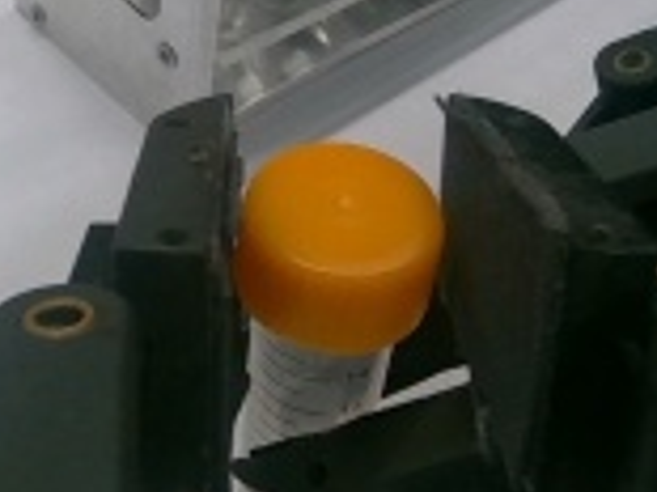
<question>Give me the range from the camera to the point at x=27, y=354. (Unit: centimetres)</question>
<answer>6.7 cm</answer>
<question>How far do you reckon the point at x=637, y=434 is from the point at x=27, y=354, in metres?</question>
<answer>0.049 m</answer>
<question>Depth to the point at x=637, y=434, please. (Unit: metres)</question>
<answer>0.079 m</answer>
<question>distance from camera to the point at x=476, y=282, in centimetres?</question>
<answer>9.5 cm</answer>
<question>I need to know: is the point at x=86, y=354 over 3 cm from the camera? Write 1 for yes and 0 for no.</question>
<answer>1</answer>
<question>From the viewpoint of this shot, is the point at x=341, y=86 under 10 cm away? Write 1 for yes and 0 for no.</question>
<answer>0</answer>
